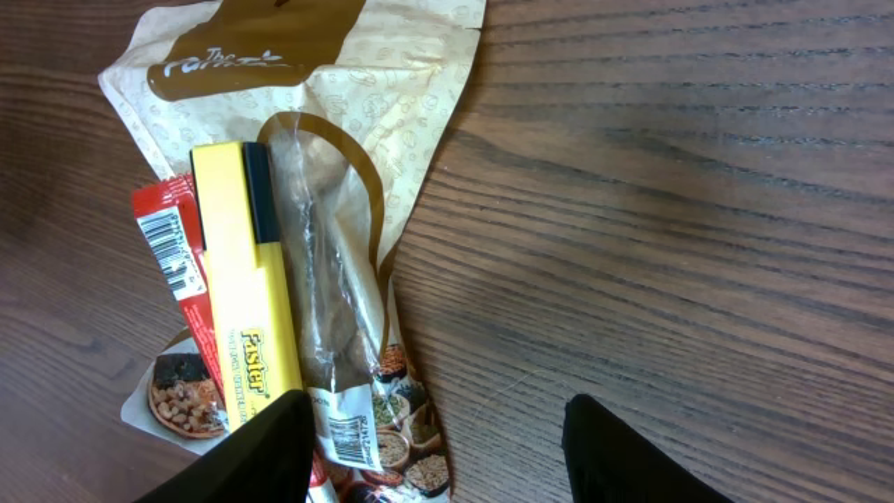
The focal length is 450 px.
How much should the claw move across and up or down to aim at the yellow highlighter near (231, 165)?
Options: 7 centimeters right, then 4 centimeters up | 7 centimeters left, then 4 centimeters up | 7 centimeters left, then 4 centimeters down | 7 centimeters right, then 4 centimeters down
7 centimeters left, then 4 centimeters up

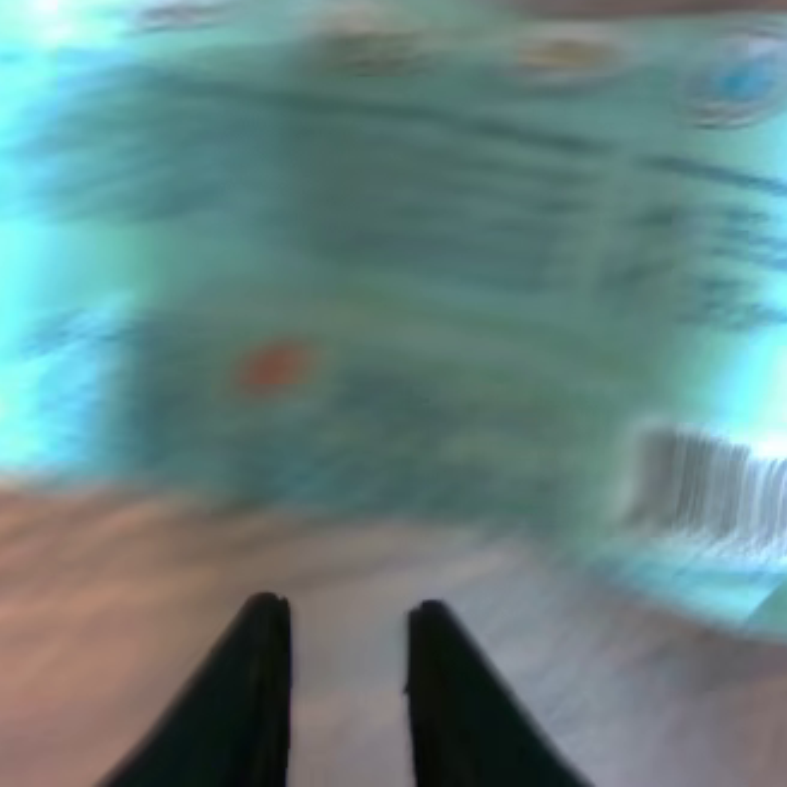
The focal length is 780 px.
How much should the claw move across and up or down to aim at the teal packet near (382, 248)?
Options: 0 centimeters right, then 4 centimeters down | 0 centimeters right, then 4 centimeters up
0 centimeters right, then 4 centimeters up

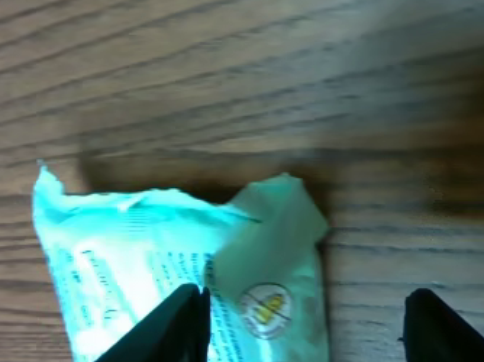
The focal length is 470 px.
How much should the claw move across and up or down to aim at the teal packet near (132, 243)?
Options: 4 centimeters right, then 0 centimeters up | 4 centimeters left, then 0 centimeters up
4 centimeters left, then 0 centimeters up

